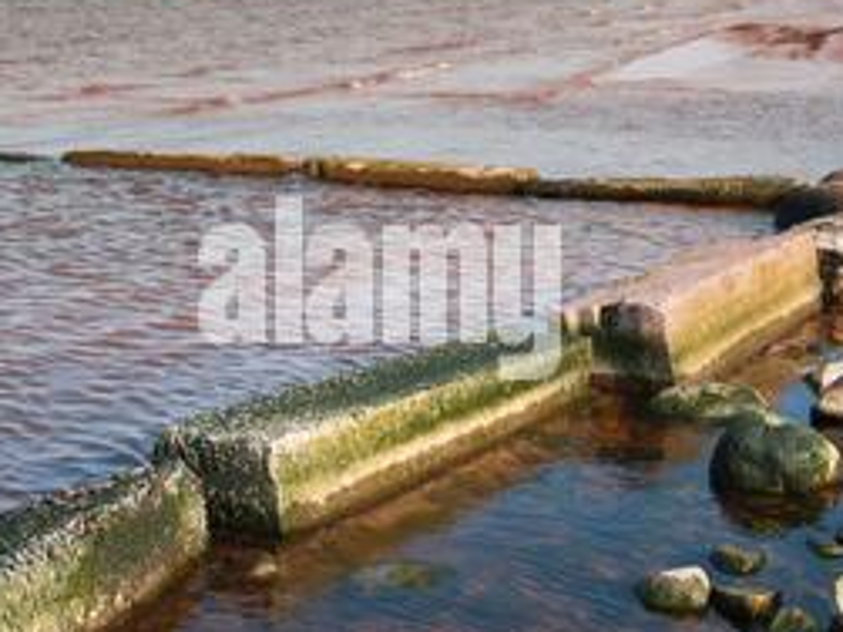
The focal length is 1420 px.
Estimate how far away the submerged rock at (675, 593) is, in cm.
734.4
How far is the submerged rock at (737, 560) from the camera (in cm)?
783.2
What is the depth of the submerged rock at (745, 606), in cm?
727.3
